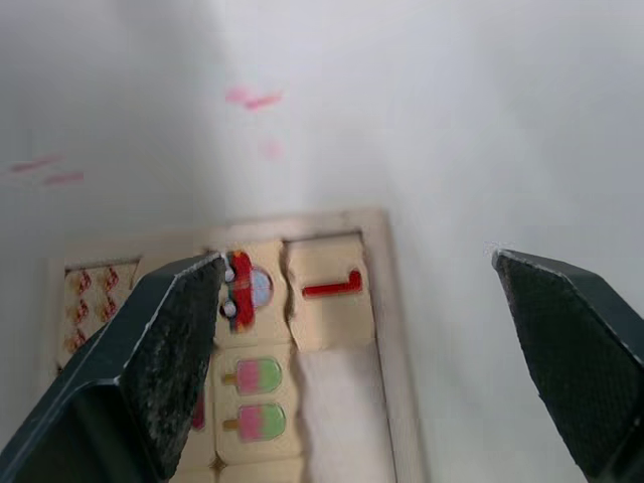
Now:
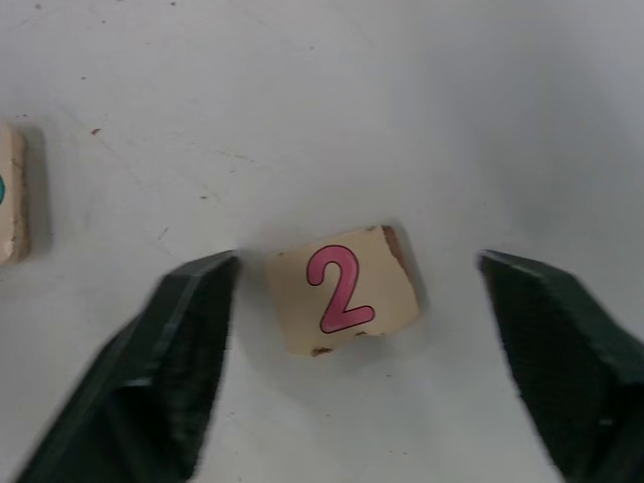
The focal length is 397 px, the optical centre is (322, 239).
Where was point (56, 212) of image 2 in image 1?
out of view
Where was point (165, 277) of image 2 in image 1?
on the gripper
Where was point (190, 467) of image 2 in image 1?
on the gripper
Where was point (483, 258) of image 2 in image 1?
on the gripper
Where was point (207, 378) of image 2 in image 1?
on the gripper
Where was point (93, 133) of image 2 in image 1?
out of view
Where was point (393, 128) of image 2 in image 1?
out of view
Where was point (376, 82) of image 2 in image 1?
out of view
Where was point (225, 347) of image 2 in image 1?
on the gripper
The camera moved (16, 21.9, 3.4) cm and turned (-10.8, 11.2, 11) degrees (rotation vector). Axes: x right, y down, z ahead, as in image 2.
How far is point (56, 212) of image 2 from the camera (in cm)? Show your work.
Match in image 1: out of view, so can't triangulate
Depth: about 9.9 cm
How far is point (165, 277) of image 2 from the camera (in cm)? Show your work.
Match in image 1: it moves with the camera, so can't triangulate
Depth: about 8.0 cm
